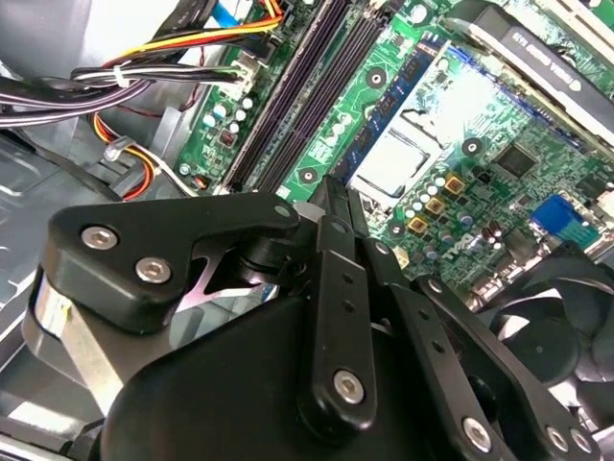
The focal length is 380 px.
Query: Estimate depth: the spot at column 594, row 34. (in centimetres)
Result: 18.8 centimetres
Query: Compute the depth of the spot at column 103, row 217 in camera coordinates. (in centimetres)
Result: 7.9 centimetres
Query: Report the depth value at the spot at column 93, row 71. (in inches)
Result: 6.9 inches
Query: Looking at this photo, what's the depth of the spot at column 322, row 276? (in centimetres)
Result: 9.1 centimetres
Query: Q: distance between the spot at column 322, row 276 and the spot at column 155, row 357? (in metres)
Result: 0.040 metres
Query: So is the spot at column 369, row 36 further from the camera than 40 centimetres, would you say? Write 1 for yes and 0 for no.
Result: 0
